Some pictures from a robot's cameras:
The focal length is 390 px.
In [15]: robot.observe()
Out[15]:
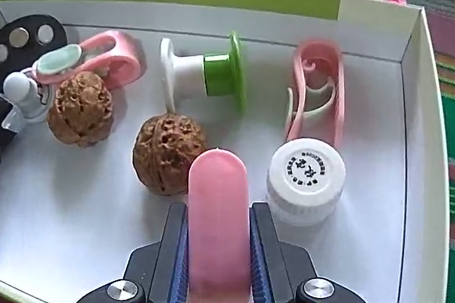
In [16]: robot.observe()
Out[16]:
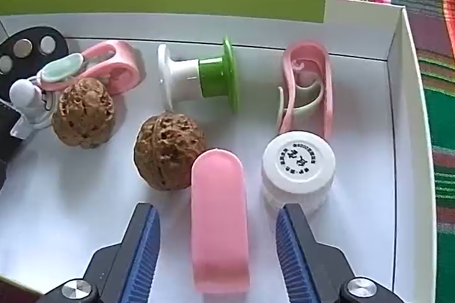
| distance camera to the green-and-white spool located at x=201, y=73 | 157 millimeters |
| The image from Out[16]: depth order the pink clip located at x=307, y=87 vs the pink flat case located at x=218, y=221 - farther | The pink clip |
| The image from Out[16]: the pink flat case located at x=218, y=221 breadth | 18 millimeters |
